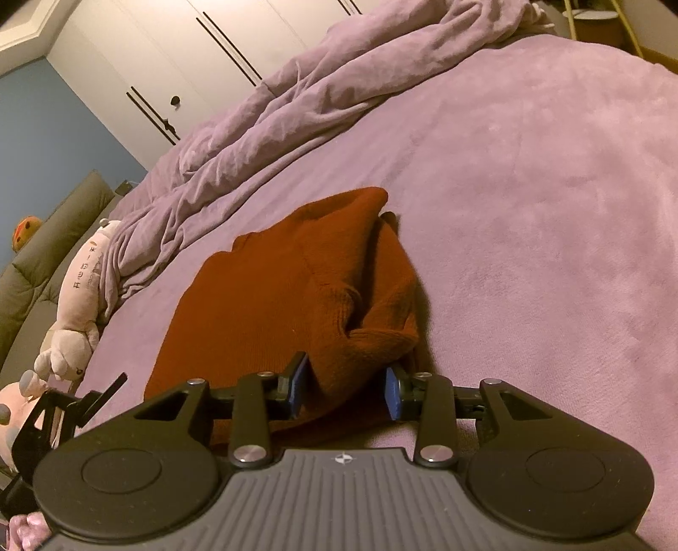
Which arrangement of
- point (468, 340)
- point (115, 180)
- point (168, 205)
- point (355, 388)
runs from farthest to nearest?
1. point (115, 180)
2. point (168, 205)
3. point (468, 340)
4. point (355, 388)

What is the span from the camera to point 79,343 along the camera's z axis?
0.687 meters

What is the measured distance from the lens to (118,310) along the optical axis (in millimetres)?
785

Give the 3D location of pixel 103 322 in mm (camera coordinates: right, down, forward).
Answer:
(-770, 114, 790)

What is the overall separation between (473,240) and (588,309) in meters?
0.094

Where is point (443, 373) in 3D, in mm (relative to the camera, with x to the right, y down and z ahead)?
(52, 45, 155)

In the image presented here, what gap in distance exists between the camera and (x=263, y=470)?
0.171 feet

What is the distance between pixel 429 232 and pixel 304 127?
1.380 ft

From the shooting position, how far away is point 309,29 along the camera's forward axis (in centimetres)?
149.3

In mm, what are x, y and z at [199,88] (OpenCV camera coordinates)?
(-1012, -1387, 1720)

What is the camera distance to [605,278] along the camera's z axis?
0.398 feet

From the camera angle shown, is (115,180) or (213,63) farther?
(115,180)

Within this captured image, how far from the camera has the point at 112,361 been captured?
551 millimetres

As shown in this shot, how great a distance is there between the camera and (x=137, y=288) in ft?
2.480

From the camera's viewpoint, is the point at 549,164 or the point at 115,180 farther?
the point at 115,180

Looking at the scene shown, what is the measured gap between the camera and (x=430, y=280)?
201mm

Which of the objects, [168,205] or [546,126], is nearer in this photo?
[546,126]

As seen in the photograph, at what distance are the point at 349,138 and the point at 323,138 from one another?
82 mm

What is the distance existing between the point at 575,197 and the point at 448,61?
0.436 meters

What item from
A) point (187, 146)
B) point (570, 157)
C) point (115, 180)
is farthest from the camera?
point (115, 180)

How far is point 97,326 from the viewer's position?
78.7cm

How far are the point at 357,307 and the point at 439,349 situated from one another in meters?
0.053

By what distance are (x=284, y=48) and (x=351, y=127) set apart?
5.570ft
